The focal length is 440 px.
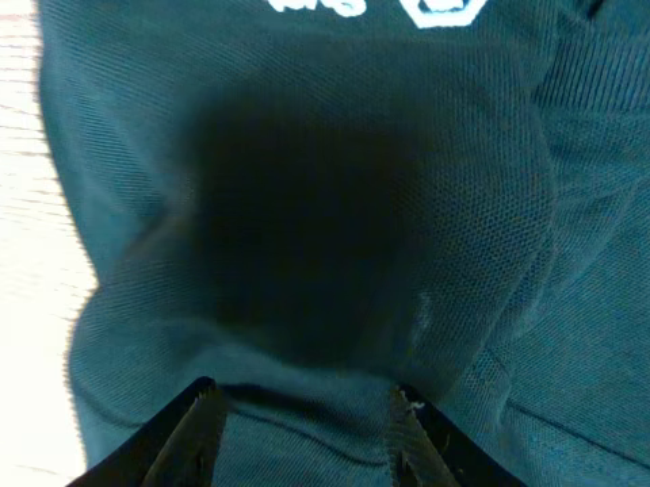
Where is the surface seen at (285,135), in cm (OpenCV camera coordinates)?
(-0.9, -2.3, 9.3)

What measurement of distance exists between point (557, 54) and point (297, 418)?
0.104 meters

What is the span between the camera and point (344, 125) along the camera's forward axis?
90 millimetres

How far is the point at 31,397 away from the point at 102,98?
17.5 centimetres

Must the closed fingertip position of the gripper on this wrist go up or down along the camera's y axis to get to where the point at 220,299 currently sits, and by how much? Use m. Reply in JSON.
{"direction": "up", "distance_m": 0.021}

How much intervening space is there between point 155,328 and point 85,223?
5.9 centimetres

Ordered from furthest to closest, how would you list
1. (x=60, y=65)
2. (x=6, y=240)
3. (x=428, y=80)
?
(x=6, y=240), (x=60, y=65), (x=428, y=80)

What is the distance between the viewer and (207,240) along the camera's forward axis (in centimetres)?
10.0

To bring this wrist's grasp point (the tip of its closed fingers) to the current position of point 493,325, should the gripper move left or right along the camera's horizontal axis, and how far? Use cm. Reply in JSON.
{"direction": "right", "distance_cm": 4.0}

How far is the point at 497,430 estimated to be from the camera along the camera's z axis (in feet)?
0.410

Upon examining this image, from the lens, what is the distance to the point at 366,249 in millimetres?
94

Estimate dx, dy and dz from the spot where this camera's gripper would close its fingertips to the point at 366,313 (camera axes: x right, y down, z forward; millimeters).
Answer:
(14, -19, 3)

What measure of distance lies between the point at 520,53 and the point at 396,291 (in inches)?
2.11

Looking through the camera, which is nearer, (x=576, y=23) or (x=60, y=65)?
(x=576, y=23)

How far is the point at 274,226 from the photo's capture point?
0.098 m

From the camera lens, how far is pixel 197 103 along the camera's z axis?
0.318 ft

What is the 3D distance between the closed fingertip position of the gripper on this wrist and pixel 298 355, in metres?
0.013

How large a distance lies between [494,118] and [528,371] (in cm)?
8.2

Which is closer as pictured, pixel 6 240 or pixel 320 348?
pixel 320 348

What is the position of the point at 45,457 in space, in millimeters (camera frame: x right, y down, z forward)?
(-140, 107, 211)

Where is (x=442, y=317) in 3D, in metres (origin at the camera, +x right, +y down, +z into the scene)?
(0.024, 0.015, 0.092)

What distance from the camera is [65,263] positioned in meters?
0.185

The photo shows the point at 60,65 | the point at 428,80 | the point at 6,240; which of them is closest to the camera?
the point at 428,80

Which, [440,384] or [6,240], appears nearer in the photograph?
[440,384]

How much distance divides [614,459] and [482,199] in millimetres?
100

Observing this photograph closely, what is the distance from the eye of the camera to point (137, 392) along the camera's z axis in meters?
0.113

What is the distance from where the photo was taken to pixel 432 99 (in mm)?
86
